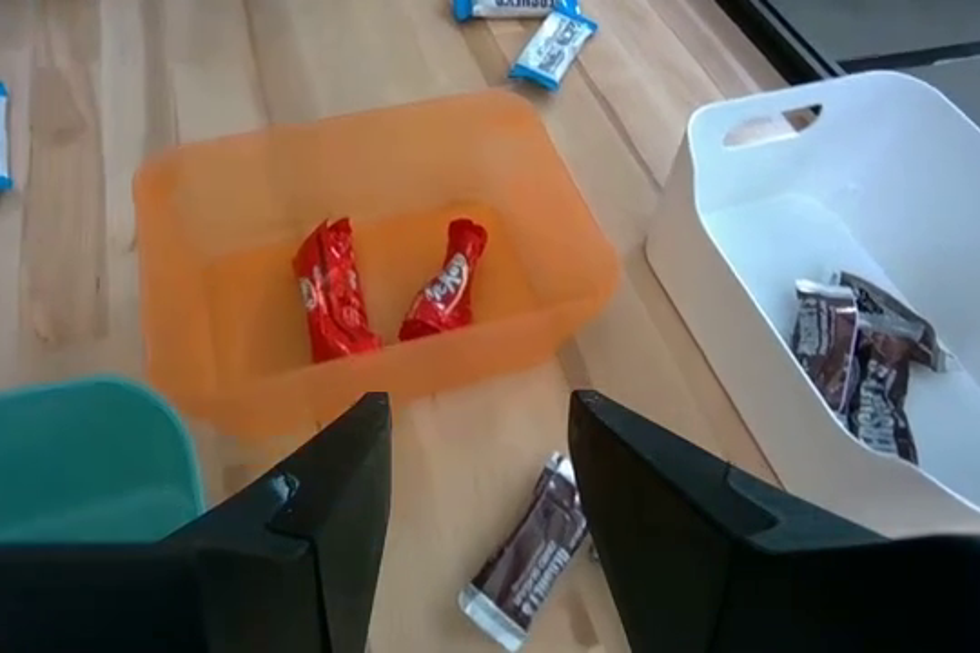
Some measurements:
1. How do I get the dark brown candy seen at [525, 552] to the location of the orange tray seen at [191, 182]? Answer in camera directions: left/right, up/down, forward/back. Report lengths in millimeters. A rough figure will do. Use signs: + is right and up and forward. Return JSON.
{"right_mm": -148, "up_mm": 155, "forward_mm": 38}
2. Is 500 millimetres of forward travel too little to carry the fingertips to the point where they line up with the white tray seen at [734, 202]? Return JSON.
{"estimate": false}
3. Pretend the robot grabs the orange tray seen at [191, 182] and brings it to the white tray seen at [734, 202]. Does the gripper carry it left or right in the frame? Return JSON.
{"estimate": "right"}
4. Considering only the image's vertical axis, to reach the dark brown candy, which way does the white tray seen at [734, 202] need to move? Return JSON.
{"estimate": "down"}
